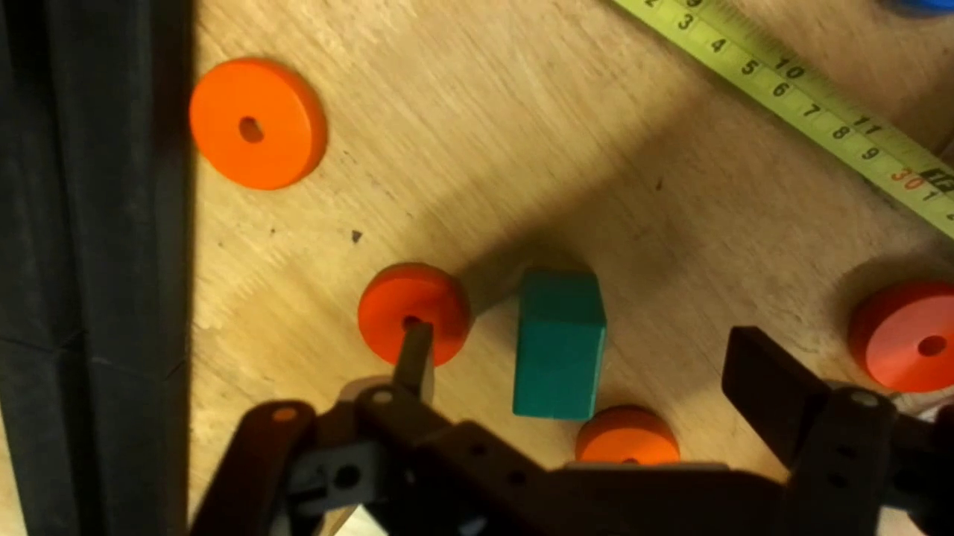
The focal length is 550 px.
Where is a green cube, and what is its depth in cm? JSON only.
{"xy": [558, 365], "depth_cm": 15.0}
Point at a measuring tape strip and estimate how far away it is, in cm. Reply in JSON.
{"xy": [789, 89], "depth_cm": 13.5}
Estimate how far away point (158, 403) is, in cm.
20.0
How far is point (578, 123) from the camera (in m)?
0.153
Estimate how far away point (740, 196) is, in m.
0.157
